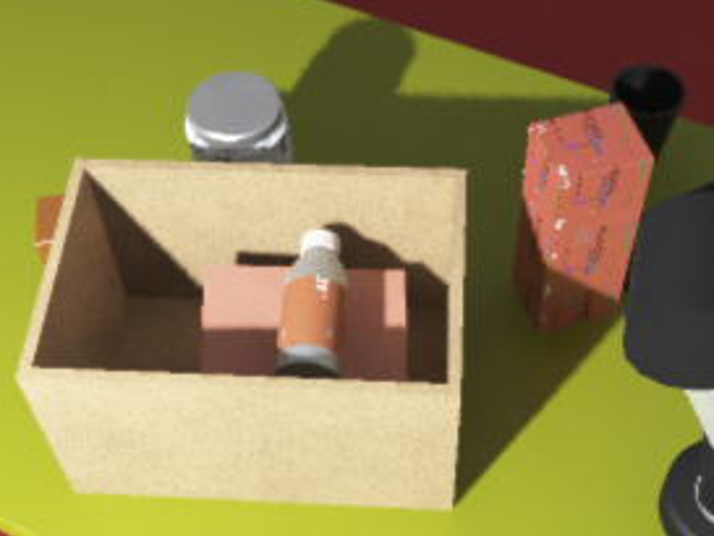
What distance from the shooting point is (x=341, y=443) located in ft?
2.740

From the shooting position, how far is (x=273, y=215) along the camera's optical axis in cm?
94.0

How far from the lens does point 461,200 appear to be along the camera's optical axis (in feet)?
2.877

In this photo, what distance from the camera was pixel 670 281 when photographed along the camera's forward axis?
662 mm

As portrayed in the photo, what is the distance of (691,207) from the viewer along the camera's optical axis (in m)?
0.690

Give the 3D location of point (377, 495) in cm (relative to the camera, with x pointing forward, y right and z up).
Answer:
(89.6, 1.6, -17.5)

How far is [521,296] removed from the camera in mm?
1021

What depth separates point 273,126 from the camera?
37.87 inches

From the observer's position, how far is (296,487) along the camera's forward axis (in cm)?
89.5

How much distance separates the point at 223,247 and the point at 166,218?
0.054 m

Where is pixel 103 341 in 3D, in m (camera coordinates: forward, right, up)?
(0.971, -0.209, -0.061)
